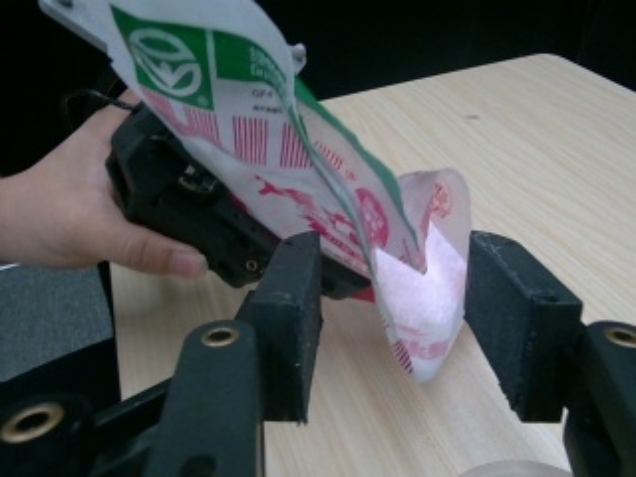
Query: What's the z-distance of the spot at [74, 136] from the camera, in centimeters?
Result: 22.3
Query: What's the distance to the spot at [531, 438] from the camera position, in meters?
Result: 0.220
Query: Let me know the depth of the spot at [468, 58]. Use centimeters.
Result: 147.4
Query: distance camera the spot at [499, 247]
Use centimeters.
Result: 8.8
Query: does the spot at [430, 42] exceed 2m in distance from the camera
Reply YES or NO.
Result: NO.
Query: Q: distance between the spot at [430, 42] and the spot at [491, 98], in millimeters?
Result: 979
